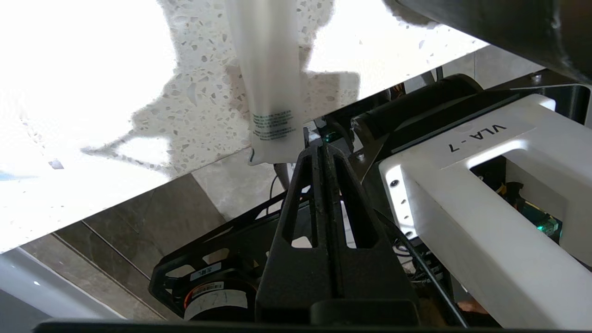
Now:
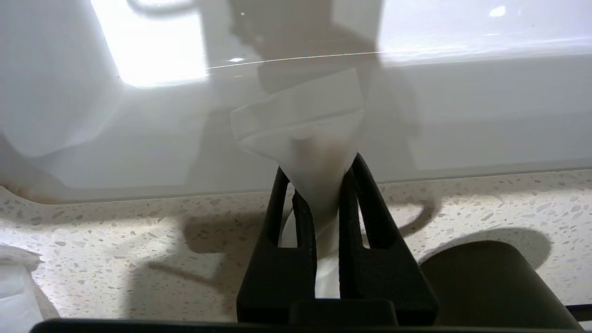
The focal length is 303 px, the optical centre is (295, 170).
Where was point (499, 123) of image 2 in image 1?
out of view
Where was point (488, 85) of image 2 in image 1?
out of view
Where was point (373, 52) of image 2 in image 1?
out of view
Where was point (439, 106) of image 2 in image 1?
out of view
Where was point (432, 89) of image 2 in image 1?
out of view
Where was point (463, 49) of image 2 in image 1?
out of view
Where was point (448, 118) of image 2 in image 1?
out of view
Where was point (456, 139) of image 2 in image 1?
out of view
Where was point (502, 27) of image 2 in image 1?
out of view
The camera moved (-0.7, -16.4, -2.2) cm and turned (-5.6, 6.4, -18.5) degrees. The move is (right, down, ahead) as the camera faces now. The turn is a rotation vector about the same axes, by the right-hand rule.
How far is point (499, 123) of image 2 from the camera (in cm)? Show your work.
Same point in image 1: out of view, so can't triangulate
Estimated depth ≈ 17.2 cm
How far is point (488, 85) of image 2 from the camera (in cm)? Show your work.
Same point in image 1: out of view, so can't triangulate
Estimated depth ≈ 19.4 cm
